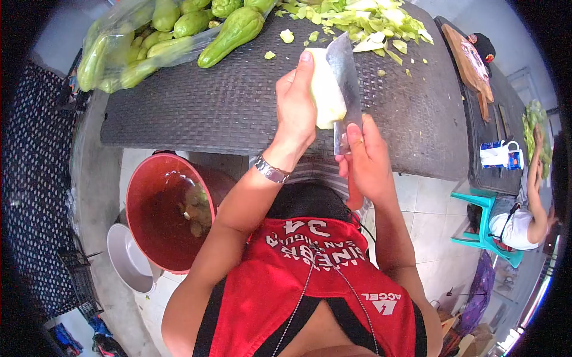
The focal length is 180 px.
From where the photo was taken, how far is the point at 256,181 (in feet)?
0.947

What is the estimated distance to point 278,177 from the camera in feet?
0.922

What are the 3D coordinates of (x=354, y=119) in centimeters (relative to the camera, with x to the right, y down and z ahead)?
(10.1, -8.4, 24.5)

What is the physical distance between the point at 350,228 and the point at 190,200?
0.727 meters

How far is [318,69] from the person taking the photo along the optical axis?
0.705 ft

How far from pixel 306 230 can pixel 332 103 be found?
26.3 centimetres

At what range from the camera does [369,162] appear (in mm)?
230

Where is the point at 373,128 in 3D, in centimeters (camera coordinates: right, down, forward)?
(12.8, -7.0, 23.8)

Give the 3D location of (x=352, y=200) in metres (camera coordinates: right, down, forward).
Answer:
(0.120, 0.041, 0.312)

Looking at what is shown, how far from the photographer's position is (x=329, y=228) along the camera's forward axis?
419 millimetres

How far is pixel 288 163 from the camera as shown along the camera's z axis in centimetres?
27.5

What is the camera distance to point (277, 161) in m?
0.267

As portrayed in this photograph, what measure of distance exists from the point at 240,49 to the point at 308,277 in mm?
482

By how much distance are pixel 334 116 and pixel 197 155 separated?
1003 millimetres

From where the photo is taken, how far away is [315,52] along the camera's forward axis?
20.4 centimetres

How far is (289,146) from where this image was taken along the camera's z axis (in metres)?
0.247
